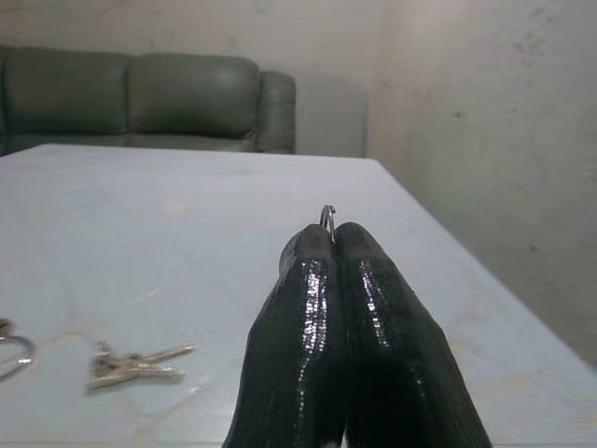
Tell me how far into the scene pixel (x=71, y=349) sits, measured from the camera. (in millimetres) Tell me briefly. That's 252 millimetres.
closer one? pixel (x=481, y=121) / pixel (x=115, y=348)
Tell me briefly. Pixel (x=115, y=348), it seems.
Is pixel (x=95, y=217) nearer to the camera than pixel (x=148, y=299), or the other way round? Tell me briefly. It looks like pixel (x=148, y=299) is nearer.
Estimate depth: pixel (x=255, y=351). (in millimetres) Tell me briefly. That's 61 millimetres.
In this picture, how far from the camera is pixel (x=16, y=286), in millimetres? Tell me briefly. The depth is 317 millimetres.
